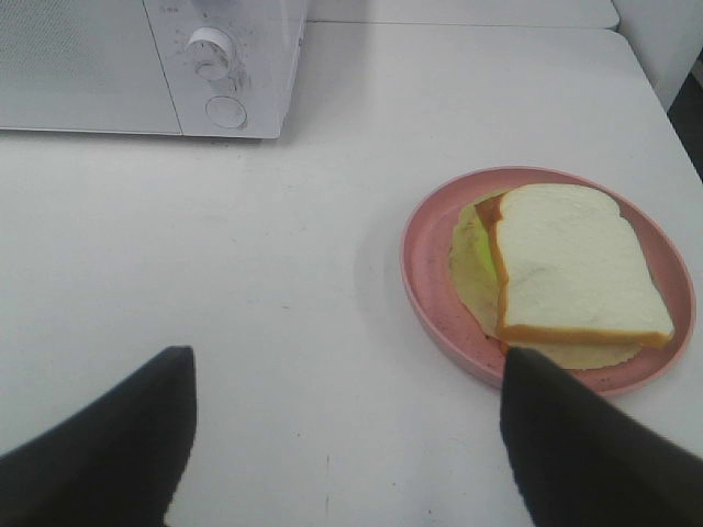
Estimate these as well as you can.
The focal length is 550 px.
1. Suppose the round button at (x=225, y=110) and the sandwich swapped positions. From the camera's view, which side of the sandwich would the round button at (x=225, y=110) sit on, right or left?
right
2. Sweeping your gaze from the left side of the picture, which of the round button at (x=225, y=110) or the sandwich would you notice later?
the sandwich
